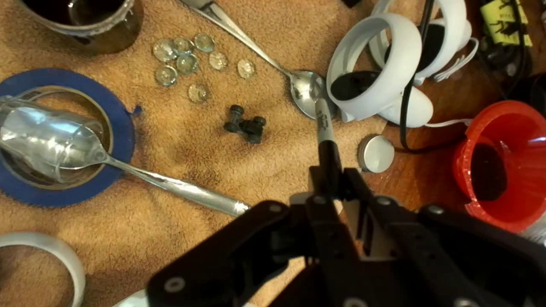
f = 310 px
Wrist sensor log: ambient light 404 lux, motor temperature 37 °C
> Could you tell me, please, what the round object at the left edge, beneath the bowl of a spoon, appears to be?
It appears to be a roll of blue tape.
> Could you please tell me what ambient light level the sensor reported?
The sensor reported an ambient light level of 404 lux.
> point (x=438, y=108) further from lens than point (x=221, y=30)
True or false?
True
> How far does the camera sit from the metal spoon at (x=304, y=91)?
31.7 centimeters
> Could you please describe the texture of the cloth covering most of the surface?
Soft and fuzzy, like a towel
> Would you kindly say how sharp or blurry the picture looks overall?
Slightly soft, but mostly clear
